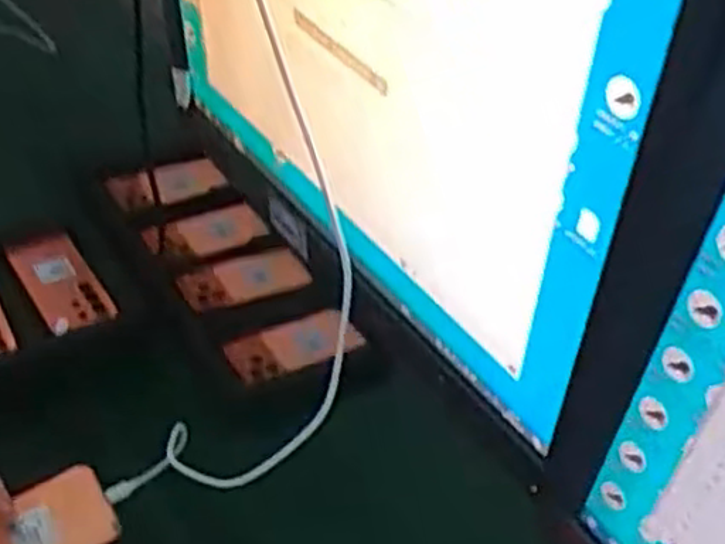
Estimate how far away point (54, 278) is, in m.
1.081
